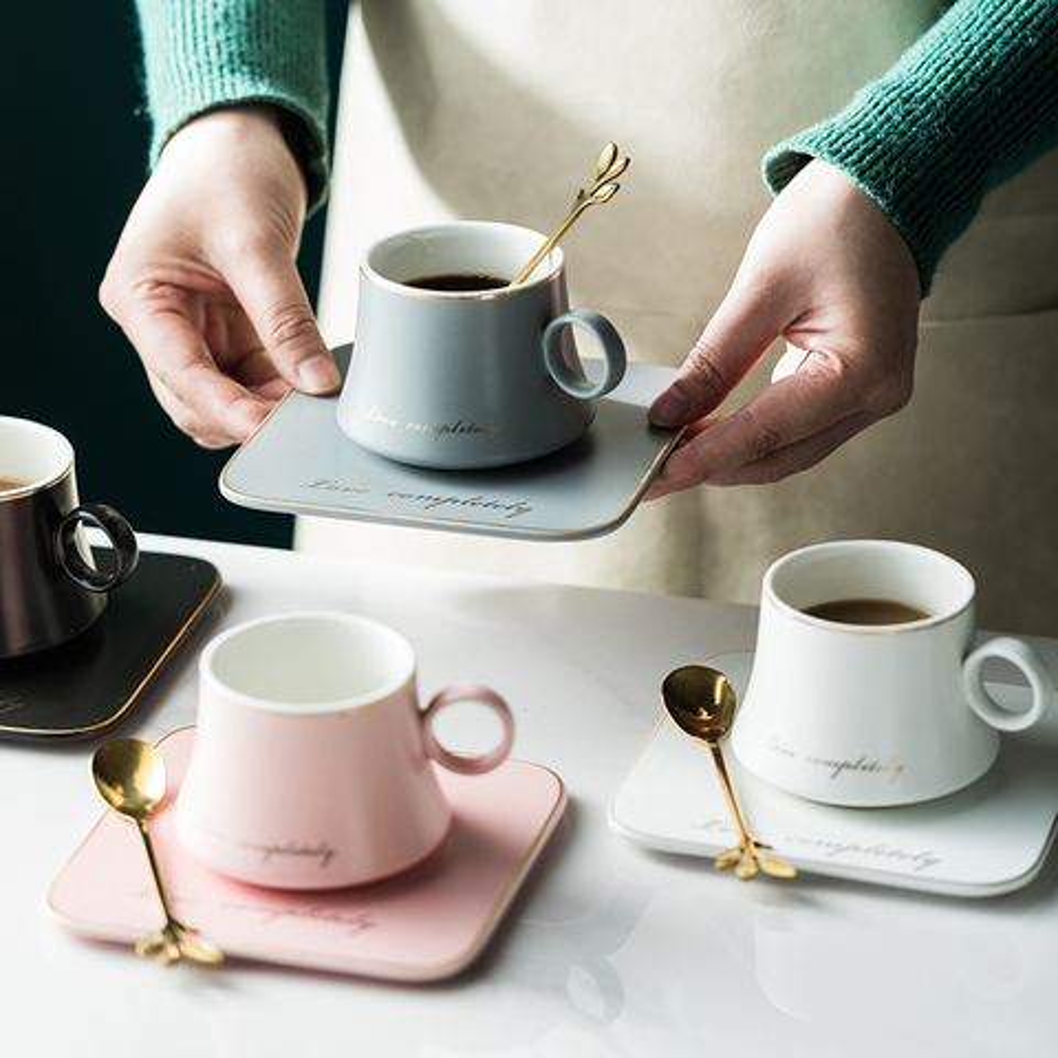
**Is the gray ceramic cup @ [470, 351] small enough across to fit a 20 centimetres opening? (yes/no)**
Yes.

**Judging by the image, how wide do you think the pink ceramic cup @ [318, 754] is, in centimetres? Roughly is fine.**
Roughly 9 centimetres.

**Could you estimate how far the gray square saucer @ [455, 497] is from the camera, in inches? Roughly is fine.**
Roughly 34 inches.

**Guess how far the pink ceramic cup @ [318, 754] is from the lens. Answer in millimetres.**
Roughly 721 millimetres.

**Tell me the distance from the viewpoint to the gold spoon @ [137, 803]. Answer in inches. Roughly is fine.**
Roughly 31 inches.

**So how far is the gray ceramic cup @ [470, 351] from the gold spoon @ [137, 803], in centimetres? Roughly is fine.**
Roughly 21 centimetres.

